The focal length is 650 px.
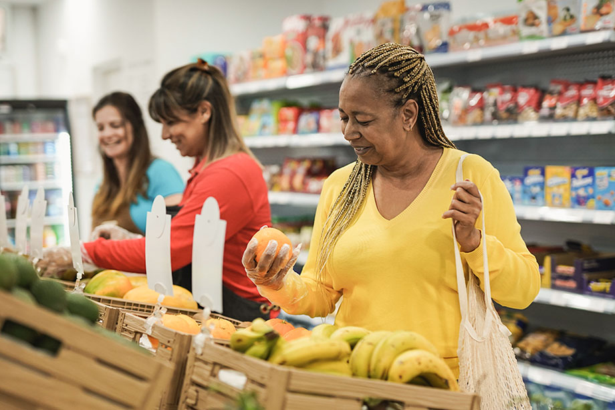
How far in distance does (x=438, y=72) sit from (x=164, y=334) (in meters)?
3.15

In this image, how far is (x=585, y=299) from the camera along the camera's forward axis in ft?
9.66

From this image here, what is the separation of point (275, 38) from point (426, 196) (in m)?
3.28

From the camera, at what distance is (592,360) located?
3088 mm

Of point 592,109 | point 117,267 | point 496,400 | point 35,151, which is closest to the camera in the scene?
point 496,400

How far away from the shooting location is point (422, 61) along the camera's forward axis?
1590 mm

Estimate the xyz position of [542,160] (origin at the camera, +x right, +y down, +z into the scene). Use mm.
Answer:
(1309, -249, 3629)

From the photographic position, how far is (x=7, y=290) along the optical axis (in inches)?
39.6

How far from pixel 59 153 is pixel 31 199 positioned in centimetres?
61

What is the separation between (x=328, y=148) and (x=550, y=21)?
2.22 meters

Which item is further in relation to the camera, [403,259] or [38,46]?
[38,46]

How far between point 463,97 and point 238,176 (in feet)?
5.60

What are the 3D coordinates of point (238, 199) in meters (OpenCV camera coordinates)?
(-0.23, -0.02, 2.13)

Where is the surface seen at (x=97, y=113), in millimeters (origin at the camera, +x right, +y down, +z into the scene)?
(-1048, -456, 3246)

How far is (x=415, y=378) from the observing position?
111 cm

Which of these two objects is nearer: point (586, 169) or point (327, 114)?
point (586, 169)

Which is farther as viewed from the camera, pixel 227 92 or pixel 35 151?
pixel 35 151

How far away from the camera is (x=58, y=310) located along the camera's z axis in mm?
1089

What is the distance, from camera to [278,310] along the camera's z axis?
2.08 metres

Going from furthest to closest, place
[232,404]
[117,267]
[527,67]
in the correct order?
[527,67] > [117,267] > [232,404]

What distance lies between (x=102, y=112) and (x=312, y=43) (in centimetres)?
165

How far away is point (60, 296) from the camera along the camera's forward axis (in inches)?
43.6

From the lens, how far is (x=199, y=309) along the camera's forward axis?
1.88 meters
